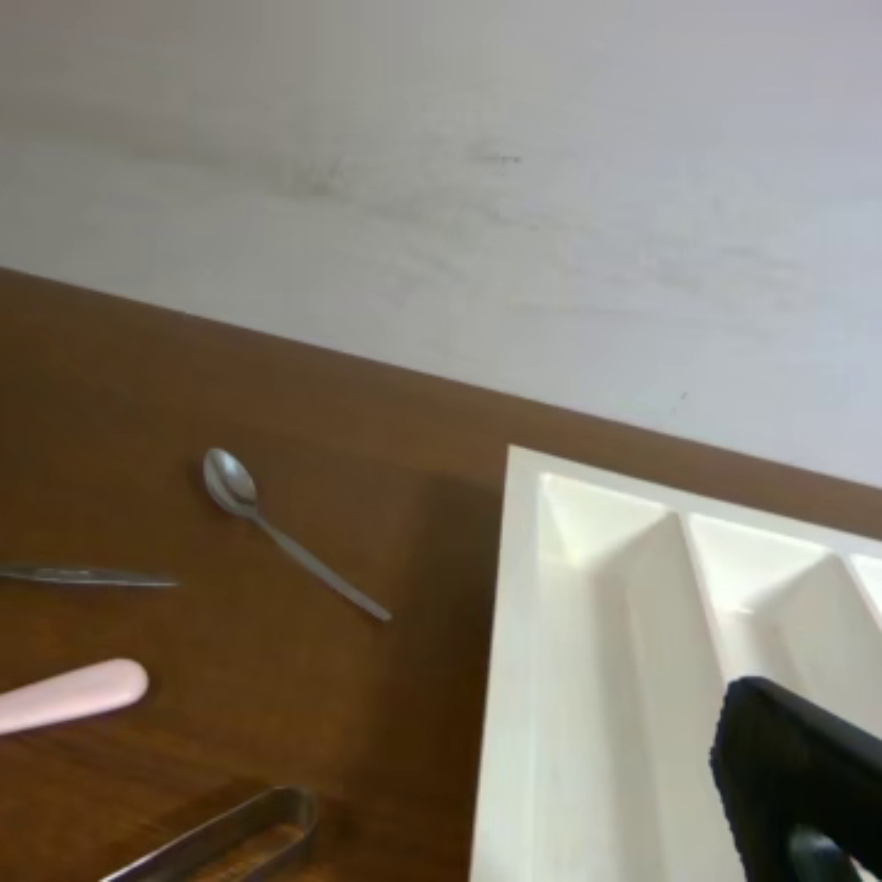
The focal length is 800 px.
In a straight line, how far is the steel spoon at x=231, y=486 from the fingertips? No need to be exact.
The steel spoon at x=231, y=486 is located 35 centimetres from the end effector's fingertips.

